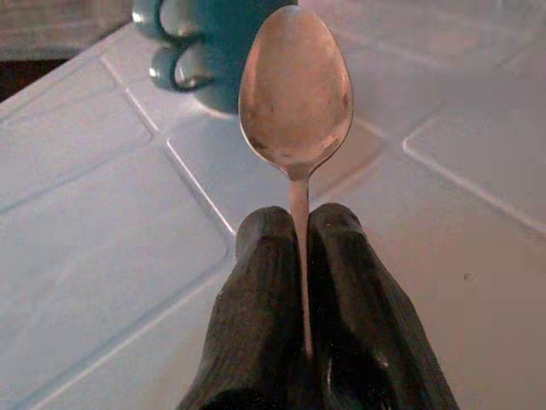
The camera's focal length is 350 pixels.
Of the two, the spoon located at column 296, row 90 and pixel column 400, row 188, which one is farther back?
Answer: Pixel column 400, row 188.
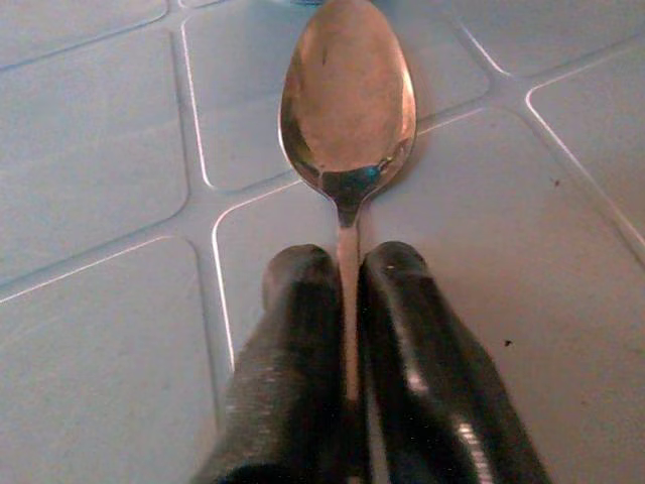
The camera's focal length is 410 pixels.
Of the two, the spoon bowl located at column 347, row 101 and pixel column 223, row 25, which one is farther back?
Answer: Pixel column 223, row 25.
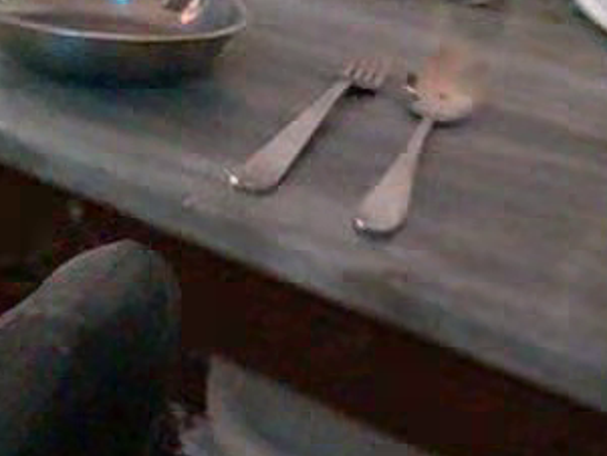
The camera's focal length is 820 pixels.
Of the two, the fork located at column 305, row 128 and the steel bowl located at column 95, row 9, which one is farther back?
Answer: The steel bowl.
